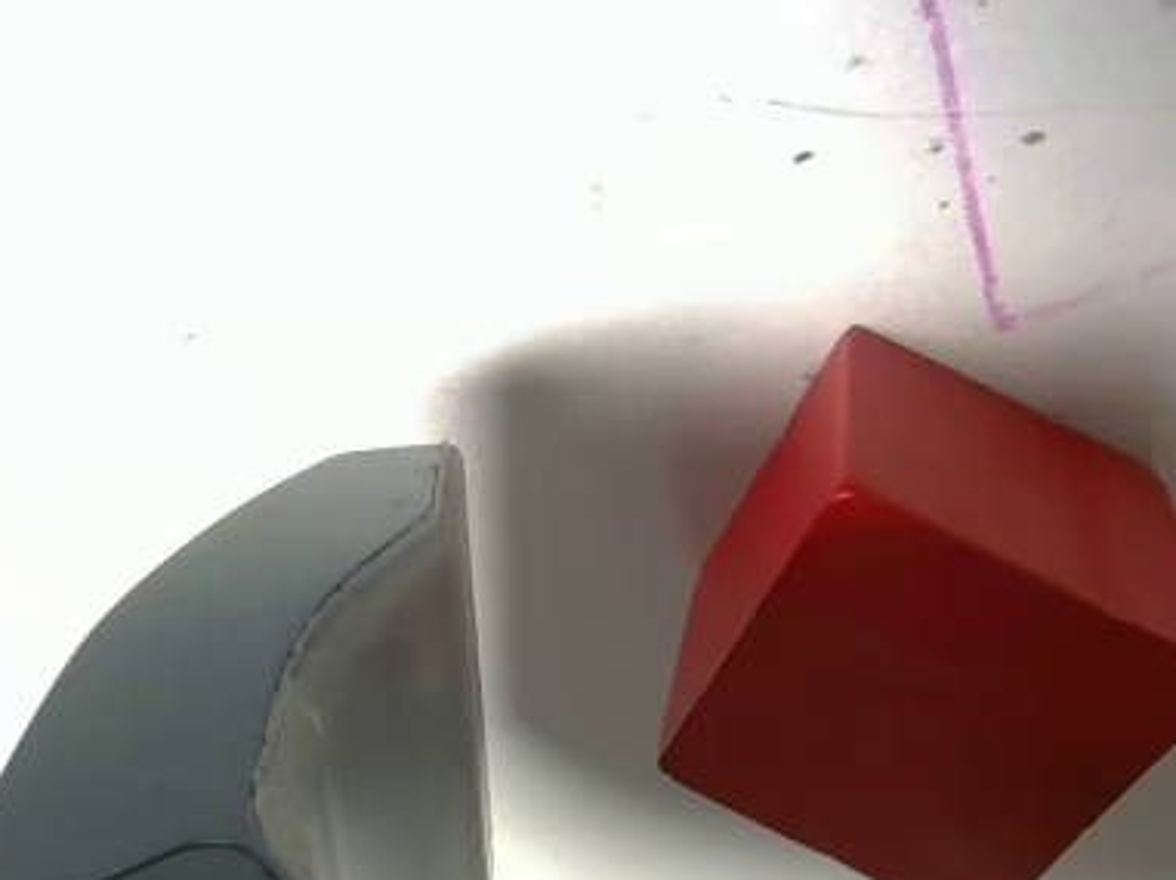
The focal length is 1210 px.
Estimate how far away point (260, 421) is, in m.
0.169
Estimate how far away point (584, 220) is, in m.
0.141
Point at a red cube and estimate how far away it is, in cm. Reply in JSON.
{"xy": [958, 631], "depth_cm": 11.1}
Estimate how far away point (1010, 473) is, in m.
0.121
